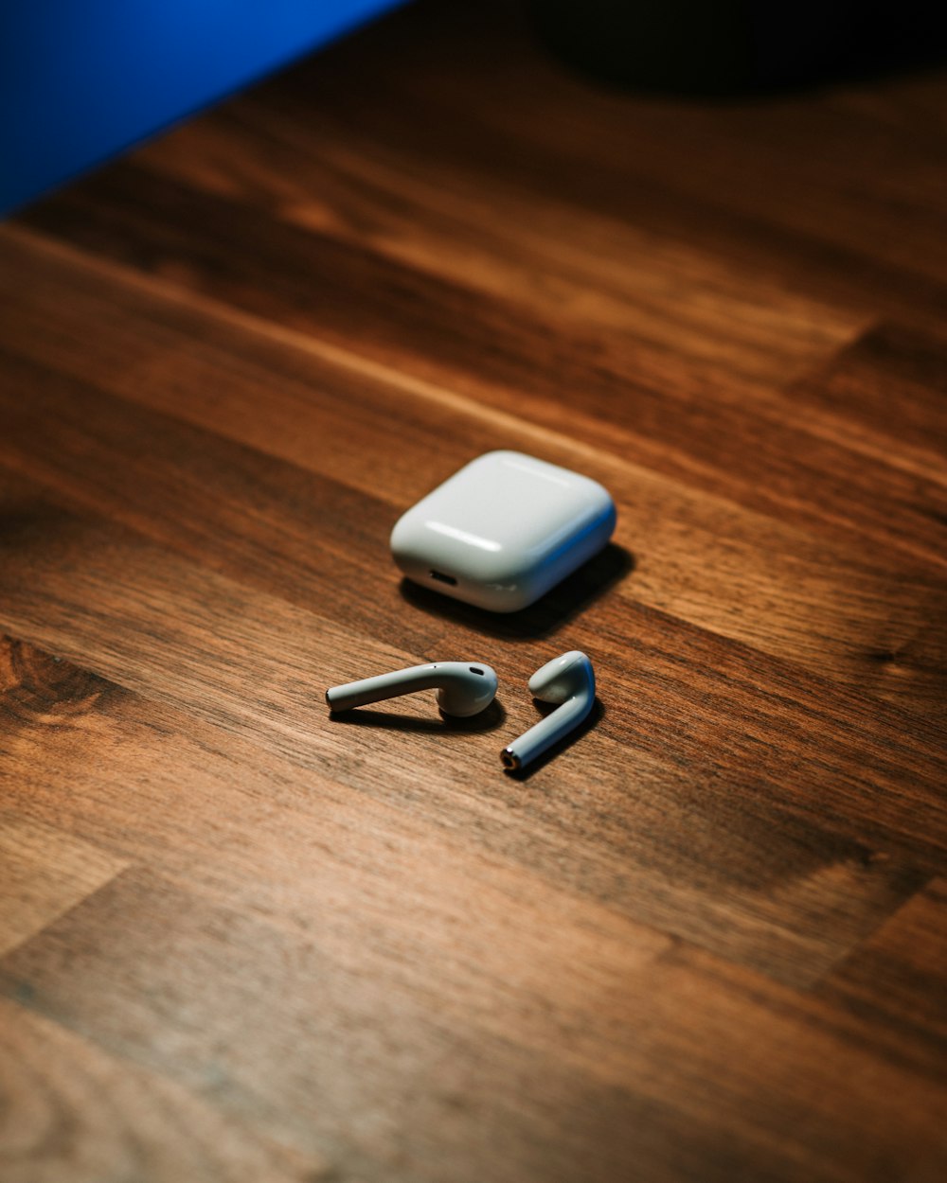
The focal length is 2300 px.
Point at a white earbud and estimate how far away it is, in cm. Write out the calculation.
Position in the image: (434, 676)
Edge pixels: (326, 692), (495, 684)
Size in pixels = sqrt((495 - 326)**2 + (692 - 684)**2) = 169 px
Actual size ~ 3.9 cm
Depth = focal length * actual size / size in pixels = 2300 * 3.9 / 169 = 53.1 cm
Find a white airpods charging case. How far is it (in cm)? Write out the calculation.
Position in the image: (502, 530)
Edge pixels: (393, 554), (614, 504)
Size in pixels = sqrt((614 - 393)**2 + (554 - 504)**2) = 227 px
Actual size ~ 5.5 cm
Depth = focal length * actual size / size in pixels = 2300 * 5.5 / 227 = 55.7 cm
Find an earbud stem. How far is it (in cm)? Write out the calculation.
Position in the image: (383, 687)
Edge pixels: (326, 700), (439, 675)
Size in pixels = sqrt((439 - 326)**2 + (700 - 675)**2) = 116 px
Actual size ~ 2.7 cm
Depth = focal length * actual size / size in pixels = 2300 * 2.7 / 116 = 53.5 cm
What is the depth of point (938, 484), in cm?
60.7
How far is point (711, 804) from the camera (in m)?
0.509
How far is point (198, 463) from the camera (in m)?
0.617
